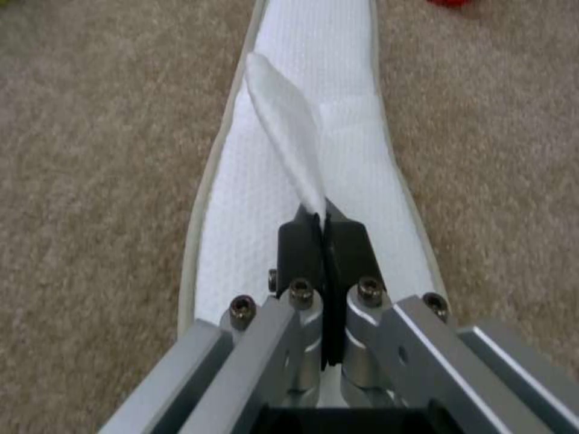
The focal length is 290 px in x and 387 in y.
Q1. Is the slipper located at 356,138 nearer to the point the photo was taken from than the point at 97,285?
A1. No

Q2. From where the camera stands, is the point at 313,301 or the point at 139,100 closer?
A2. The point at 313,301

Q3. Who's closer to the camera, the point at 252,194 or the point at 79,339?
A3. The point at 79,339

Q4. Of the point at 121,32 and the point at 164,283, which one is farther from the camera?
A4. The point at 121,32

